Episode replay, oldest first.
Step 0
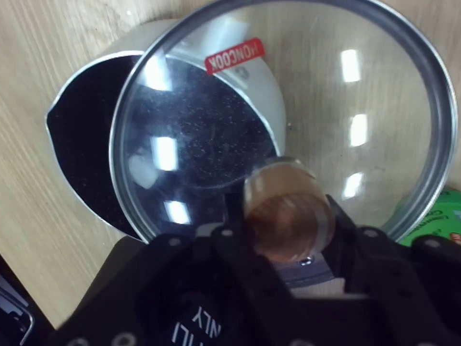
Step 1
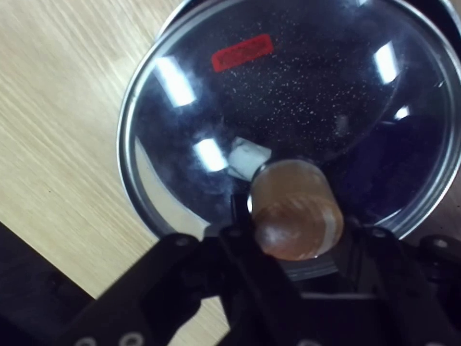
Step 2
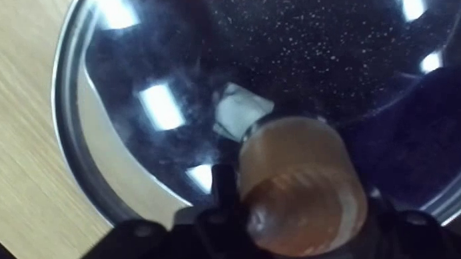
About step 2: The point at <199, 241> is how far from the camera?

about 4.7 in

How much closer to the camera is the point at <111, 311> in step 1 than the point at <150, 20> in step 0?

7.1 in

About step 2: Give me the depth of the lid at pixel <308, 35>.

about 7.2 in

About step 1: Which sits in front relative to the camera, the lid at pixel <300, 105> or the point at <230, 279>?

the point at <230, 279>

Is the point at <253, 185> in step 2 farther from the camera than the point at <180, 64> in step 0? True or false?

false

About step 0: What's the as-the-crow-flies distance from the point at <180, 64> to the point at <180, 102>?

about 0.7 in

